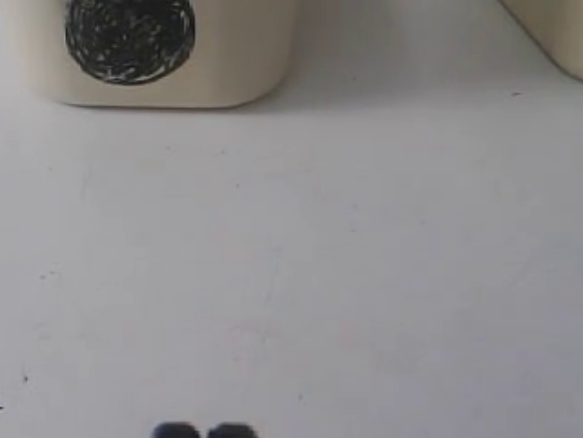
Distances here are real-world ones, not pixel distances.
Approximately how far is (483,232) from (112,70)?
8.15 inches

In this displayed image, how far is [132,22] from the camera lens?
1.488 ft

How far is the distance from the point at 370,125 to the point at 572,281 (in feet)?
0.48

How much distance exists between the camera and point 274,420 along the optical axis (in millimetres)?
319

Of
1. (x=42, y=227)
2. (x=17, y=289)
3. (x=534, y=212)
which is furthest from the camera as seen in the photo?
(x=534, y=212)

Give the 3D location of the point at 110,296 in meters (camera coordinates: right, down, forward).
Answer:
(-0.075, 0.032, 0.367)

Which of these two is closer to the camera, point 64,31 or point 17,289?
point 17,289

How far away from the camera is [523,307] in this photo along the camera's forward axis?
1.247 ft

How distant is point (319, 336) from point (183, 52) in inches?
7.31

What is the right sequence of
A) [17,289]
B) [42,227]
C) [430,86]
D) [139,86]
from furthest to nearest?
[430,86]
[139,86]
[42,227]
[17,289]

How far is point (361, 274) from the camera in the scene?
39.0 centimetres

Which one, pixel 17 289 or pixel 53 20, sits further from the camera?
pixel 53 20

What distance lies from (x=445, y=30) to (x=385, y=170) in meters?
0.17

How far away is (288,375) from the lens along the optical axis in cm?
33.8

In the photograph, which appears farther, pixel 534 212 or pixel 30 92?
pixel 30 92

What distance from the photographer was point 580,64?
533 millimetres

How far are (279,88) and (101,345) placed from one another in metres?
0.23

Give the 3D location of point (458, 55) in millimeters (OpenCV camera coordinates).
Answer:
(100, -99, 565)

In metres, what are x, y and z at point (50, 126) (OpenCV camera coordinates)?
(-0.130, -0.050, 0.477)

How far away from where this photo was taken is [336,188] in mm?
443

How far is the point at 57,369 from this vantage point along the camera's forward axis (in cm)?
33.1

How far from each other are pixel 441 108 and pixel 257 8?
0.396ft

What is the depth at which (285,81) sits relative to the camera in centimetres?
52.9
